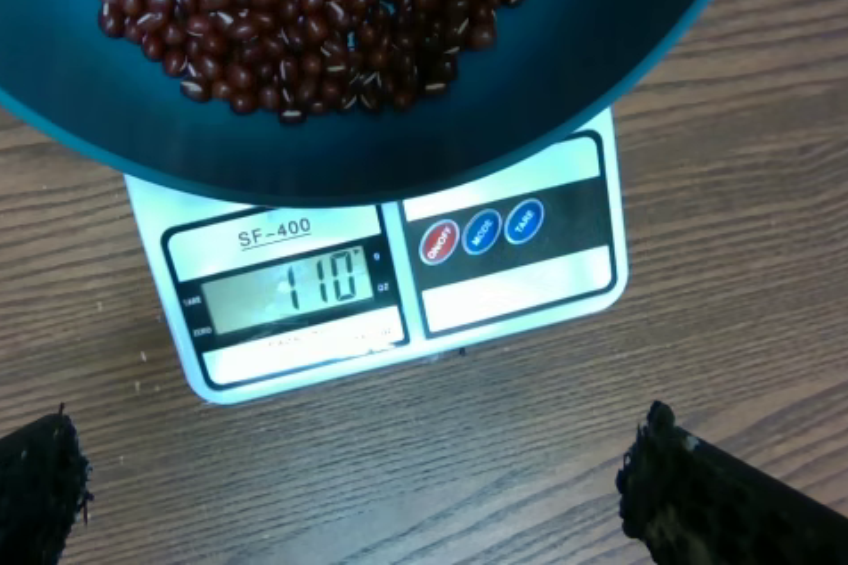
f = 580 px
### gripper pushed 7.4 cm where it points... still short of the white scale at (x=510, y=287)? (Y/N)
Y

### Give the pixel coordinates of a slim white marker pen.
I don't see any slim white marker pen in this image.

